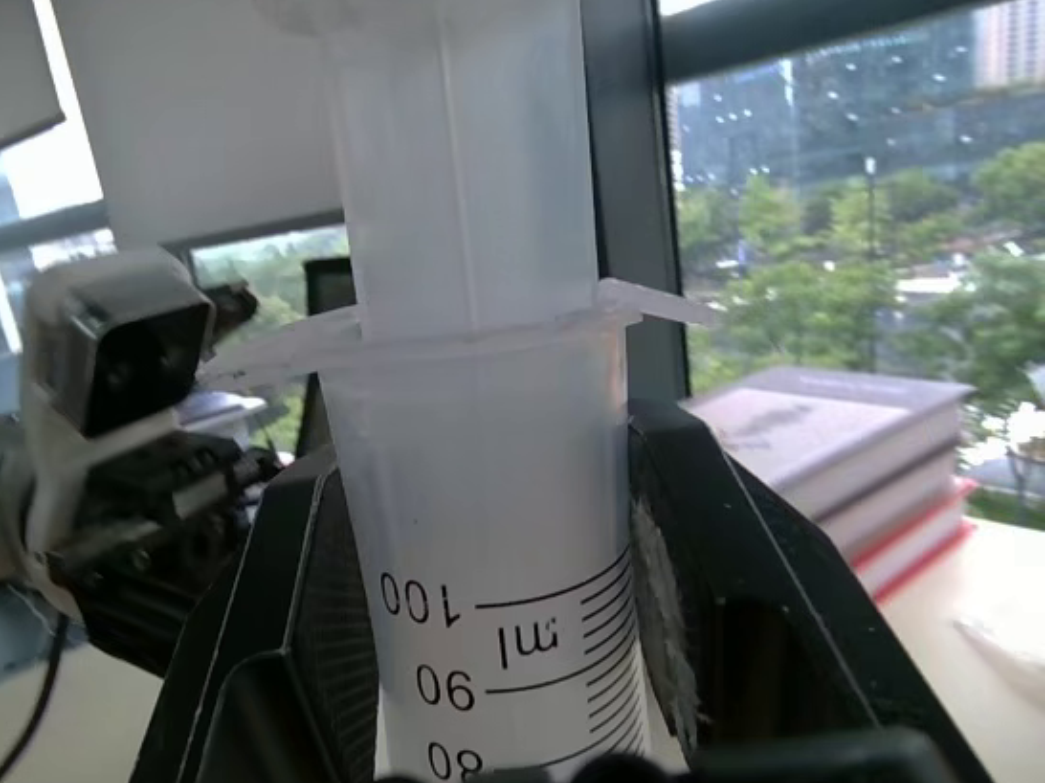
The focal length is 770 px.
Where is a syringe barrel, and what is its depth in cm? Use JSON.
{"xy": [481, 460], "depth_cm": 7.6}
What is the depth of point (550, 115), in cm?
7.2
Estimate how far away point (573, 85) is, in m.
0.073
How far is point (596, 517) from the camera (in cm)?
8.2
